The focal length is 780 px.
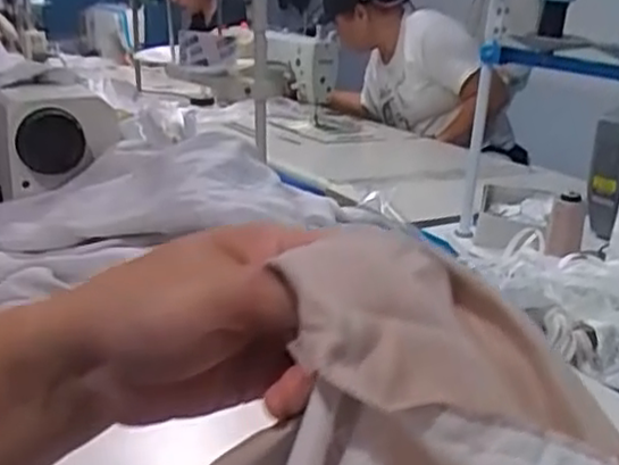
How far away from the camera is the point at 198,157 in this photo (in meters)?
0.950

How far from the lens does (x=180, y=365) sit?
267 millimetres

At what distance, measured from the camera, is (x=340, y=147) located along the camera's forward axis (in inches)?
81.17

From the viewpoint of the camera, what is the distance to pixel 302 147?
6.672ft

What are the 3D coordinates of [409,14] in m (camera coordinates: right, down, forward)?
(0.274, -0.592, 2.157)

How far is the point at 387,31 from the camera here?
2.235 m

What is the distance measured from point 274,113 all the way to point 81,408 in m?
2.093

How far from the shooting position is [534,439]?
240mm

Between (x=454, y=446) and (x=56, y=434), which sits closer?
(x=454, y=446)

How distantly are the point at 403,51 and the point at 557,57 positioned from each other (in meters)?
1.223

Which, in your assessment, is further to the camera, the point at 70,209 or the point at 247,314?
the point at 70,209

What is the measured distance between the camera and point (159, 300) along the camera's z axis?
0.262 m

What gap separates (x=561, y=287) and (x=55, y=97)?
74.7 centimetres

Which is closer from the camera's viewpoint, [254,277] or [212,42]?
[254,277]

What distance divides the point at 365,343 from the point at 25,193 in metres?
0.934

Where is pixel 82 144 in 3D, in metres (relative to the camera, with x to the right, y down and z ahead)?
(-0.310, -0.118, 1.089)

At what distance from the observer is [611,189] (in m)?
1.177

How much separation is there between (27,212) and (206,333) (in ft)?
2.688

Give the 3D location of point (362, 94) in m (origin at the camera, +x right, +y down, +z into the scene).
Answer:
(0.171, -0.434, 2.500)

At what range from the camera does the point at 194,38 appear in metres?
1.134

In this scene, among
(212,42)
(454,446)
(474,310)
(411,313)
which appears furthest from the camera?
(212,42)

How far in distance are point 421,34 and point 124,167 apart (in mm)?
1275

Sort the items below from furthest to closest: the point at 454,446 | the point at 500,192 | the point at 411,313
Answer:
the point at 500,192, the point at 411,313, the point at 454,446
